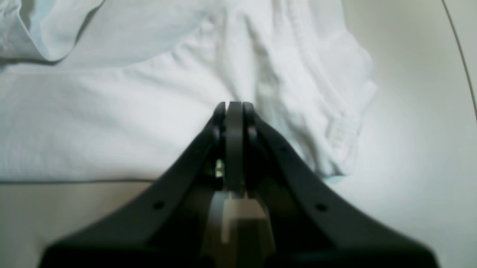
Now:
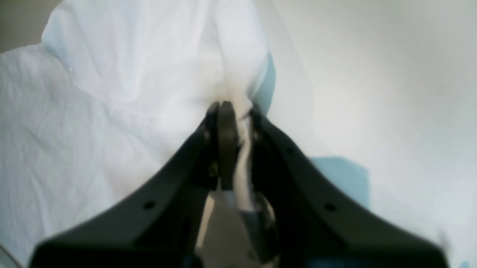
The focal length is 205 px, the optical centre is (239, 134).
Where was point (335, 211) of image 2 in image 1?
on the gripper
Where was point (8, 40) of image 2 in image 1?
out of view
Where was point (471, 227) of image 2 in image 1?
out of view
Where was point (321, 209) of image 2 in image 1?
on the gripper
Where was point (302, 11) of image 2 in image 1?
out of view
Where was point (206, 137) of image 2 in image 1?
on the gripper
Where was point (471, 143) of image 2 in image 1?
out of view
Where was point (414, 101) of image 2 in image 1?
out of view
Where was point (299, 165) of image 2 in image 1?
on the gripper
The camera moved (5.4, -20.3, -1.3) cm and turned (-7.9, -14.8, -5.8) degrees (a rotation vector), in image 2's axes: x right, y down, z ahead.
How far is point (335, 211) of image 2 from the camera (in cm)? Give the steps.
Match in image 1: it moves with the camera, so can't triangulate
Depth ≈ 5.4 cm
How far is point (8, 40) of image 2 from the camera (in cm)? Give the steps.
Match in image 1: out of view, so can't triangulate
Depth ≈ 20.7 cm
